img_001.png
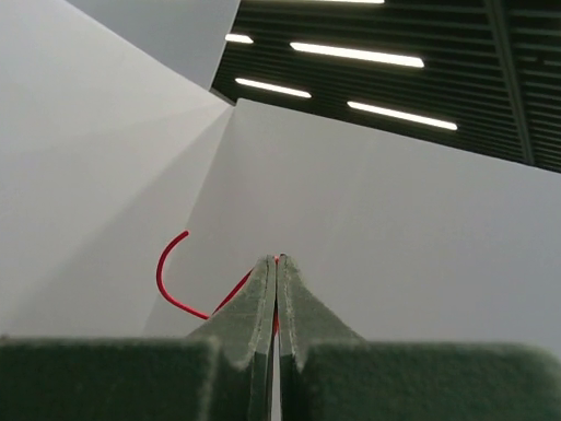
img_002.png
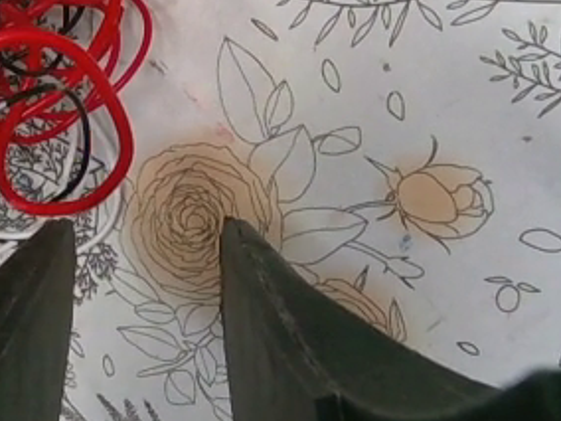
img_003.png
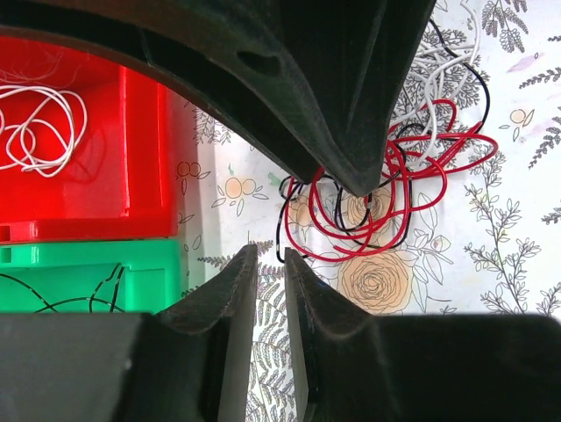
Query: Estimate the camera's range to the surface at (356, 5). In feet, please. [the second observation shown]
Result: About 0.6 ft
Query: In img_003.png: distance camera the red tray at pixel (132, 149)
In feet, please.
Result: About 0.6 ft
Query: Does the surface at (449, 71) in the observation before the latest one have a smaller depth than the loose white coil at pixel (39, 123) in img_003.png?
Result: Yes
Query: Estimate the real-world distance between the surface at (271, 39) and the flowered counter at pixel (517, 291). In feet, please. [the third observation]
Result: About 0.6 ft
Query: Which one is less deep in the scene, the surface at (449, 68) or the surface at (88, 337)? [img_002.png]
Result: The surface at (449, 68)
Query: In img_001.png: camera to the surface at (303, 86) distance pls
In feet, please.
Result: About 14.5 ft
